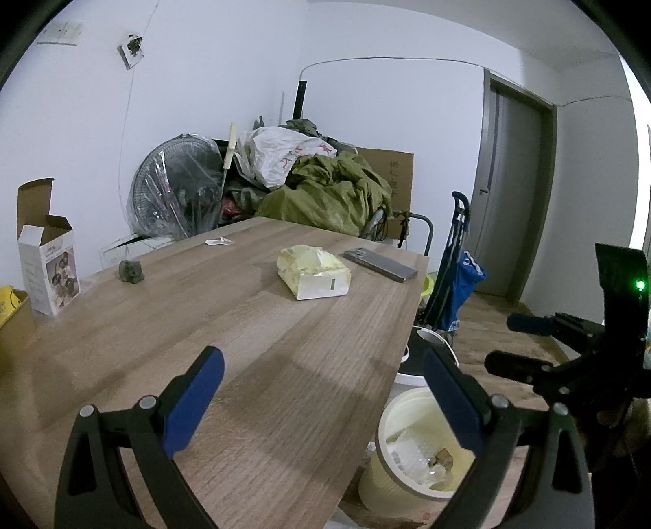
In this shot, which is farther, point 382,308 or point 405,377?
point 405,377

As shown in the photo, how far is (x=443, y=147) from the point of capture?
69.38 inches

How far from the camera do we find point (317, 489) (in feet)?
0.470

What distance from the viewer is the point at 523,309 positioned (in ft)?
6.626

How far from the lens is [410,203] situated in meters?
1.980

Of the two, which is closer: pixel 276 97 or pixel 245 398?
pixel 245 398

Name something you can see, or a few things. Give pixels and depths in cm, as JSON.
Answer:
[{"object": "tissue pack", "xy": [313, 273], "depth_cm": 39.7}, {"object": "paper scrap", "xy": [220, 241], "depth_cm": 61.8}, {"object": "trash bin", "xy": [391, 476], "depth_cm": 26.3}, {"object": "wooden tabletop", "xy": [252, 326], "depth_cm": 33.0}]

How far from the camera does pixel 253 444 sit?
17.5cm

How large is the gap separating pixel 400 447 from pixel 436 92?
2.414 meters

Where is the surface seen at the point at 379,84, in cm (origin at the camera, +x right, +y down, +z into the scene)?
(49.4, -165.0, 165.1)

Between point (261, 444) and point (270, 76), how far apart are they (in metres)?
1.845

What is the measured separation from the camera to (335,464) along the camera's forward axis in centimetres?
16.7

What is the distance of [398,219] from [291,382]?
56.75 inches

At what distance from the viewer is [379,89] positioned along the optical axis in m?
1.673

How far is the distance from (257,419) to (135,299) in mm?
302

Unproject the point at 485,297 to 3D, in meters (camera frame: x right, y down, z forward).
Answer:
(1.741, 0.224, 2.268)

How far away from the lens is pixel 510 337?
5.286 feet

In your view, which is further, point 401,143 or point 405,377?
point 401,143
